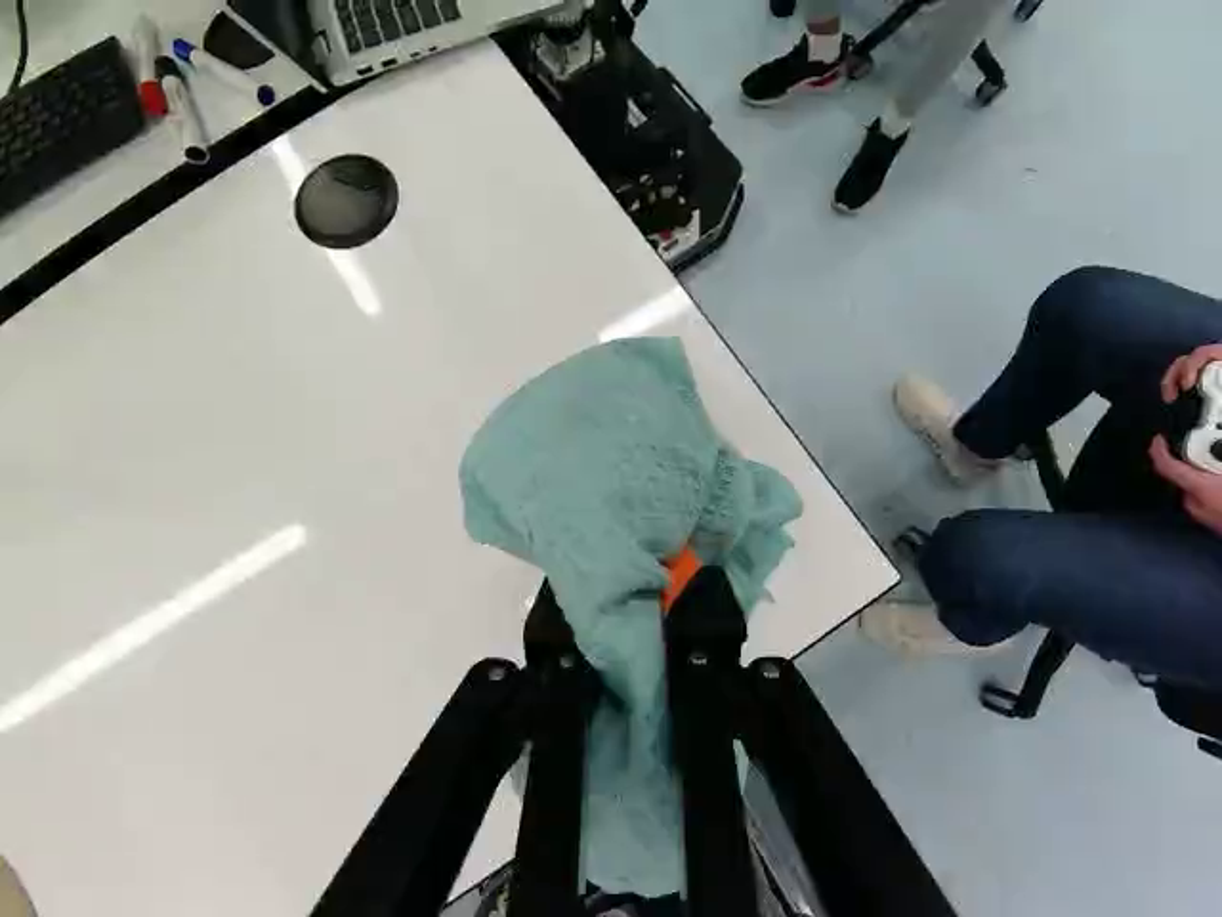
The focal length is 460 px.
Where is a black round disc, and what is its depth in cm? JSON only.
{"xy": [346, 203], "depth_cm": 38.3}
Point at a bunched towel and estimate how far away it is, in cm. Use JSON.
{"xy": [608, 459], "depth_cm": 12.2}
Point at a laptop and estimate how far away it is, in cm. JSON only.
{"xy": [392, 25], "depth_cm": 38.7}
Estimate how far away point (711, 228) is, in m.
1.16
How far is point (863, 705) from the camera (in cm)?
104.0
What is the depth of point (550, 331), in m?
0.36
